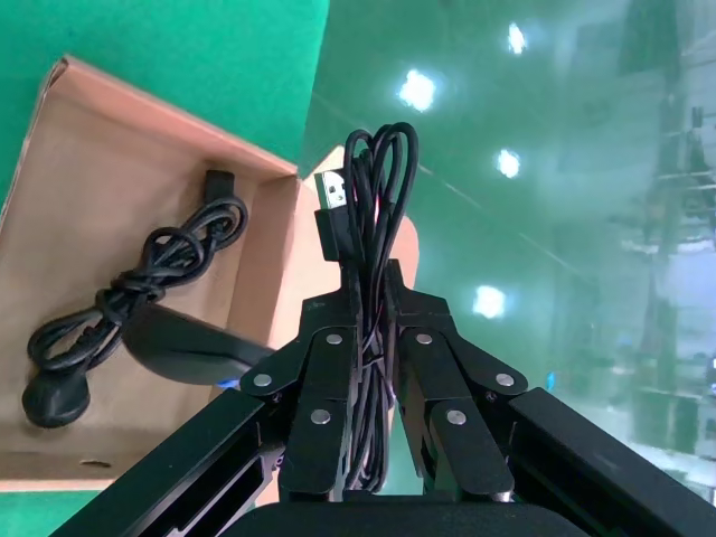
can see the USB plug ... Yes
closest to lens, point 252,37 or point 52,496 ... Point 52,496
